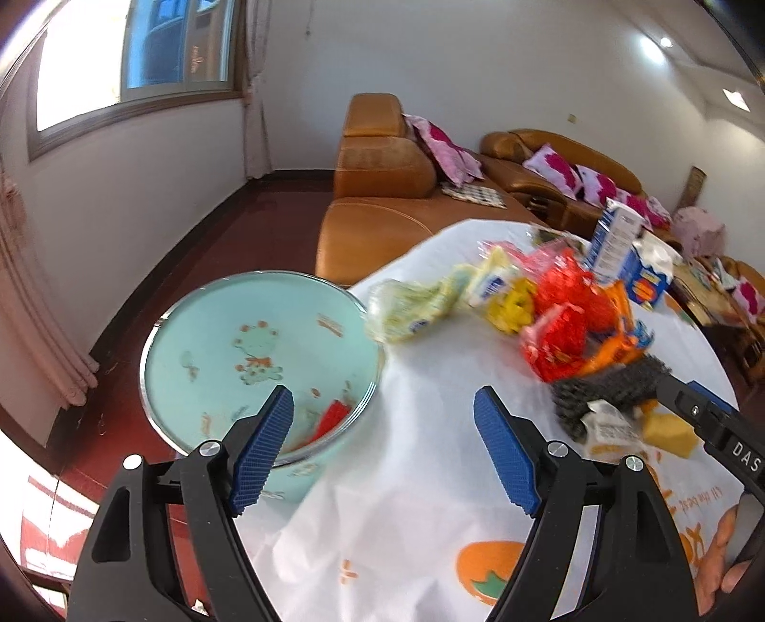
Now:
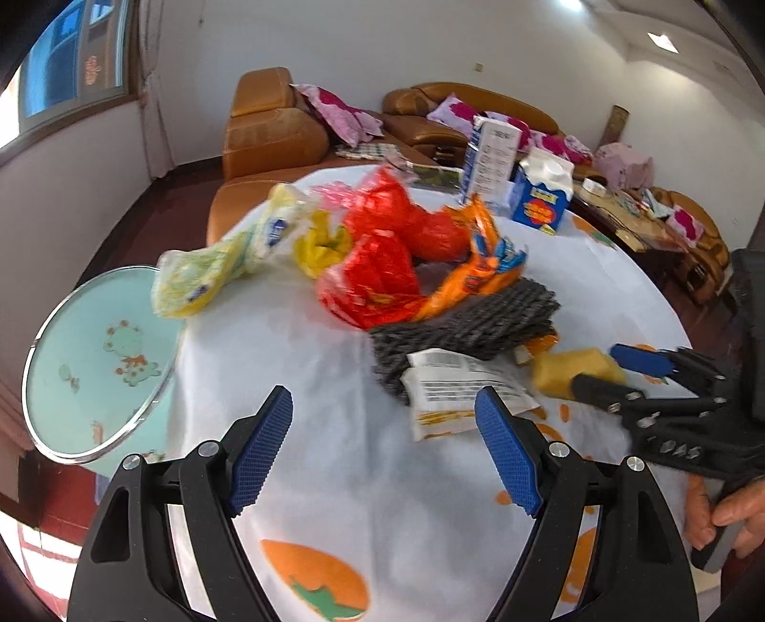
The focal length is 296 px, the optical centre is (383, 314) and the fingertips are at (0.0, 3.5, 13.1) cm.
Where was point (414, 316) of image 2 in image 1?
[577, 374]
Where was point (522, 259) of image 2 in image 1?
[651, 340]
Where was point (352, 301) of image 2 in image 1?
[544, 356]
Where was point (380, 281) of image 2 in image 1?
[564, 344]
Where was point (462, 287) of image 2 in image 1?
[612, 356]
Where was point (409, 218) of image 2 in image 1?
[583, 296]
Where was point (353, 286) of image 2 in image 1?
[548, 345]
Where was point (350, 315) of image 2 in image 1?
[538, 366]
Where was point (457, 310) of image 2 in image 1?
[608, 373]
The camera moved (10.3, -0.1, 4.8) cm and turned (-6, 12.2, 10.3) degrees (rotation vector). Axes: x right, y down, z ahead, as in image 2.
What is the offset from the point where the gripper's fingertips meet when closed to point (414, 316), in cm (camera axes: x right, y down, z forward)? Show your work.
In image 1: (577, 374)
Lens distortion: too large to triangulate
Depth by eye ≈ 19.7 cm
Right of the camera = (x − centre x) × depth / focal length = (414 − 383) × 19.7 / 296 = 2.1 cm
Down from the camera = (y − centre y) × depth / focal length = (316 − 314) × 19.7 / 296 = 0.1 cm
Offset = (right, down, depth) − fingertips = (2.1, 0.1, 19.7) − (0.0, 3.5, 13.1) = (2.1, -3.4, 6.6) cm
Between the fingers? no
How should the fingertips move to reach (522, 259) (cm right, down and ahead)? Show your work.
In image 1: (651, 340)
Lens distortion: too large to triangulate
Depth by eye ≈ 18.4 cm
Right of the camera ≈ 9.5 cm
Down from the camera ≈ -3.7 cm
Offset = (right, down, depth) − fingertips = (9.5, -3.7, 18.4) − (0.0, 3.5, 13.1) = (9.5, -7.2, 5.3) cm
Between the fingers? no
